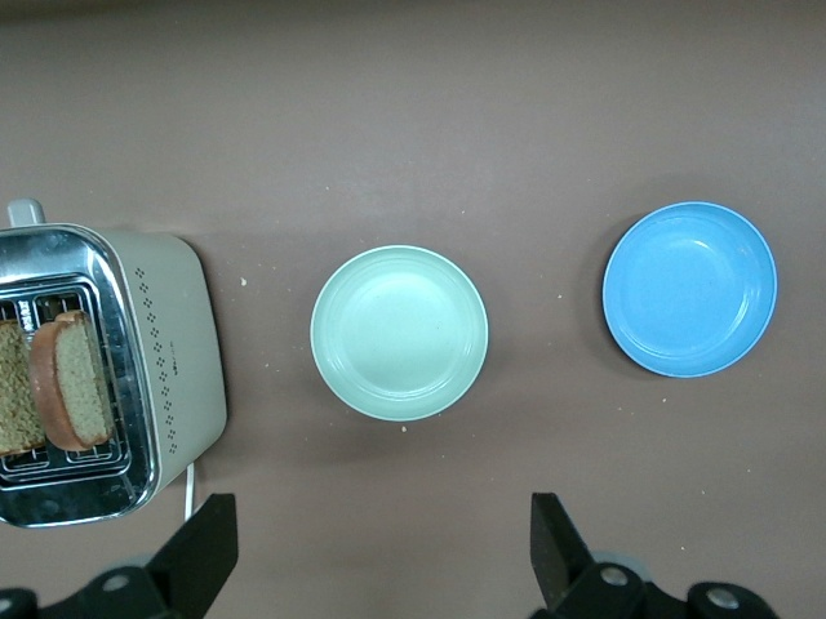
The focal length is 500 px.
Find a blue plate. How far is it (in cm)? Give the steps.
Location: (689, 286)
Endpoints: (689, 203), (689, 377)
Span in pixels = 377 - 203 = 174 px
Physical span ~ 19.8 cm
Depth = focal length * physical span / span in pixels = 500 * 19.8 / 174 = 56.9 cm
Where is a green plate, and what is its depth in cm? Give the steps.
Location: (400, 321)
Endpoints: (311, 333), (487, 333)
Span in pixels = 487 - 311 = 176 px
Physical span ~ 19.8 cm
Depth = focal length * physical span / span in pixels = 500 * 19.8 / 176 = 56.2 cm
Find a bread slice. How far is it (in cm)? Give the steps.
Location: (70, 393)
Endpoints: (55, 319), (81, 450)
Span in pixels = sqrt((81 - 55)**2 + (450 - 319)**2) = 134 px
Physical span ~ 10.2 cm
Depth = focal length * physical span / span in pixels = 500 * 10.2 / 134 = 38.1 cm
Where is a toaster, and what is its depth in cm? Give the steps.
Location: (138, 283)
Endpoints: (113, 231), (113, 517)
Span in pixels = 517 - 231 = 286 px
Physical span ~ 24.3 cm
Depth = focal length * physical span / span in pixels = 500 * 24.3 / 286 = 42.5 cm
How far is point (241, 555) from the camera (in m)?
0.613
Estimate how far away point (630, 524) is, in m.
0.613
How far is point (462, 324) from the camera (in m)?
0.571
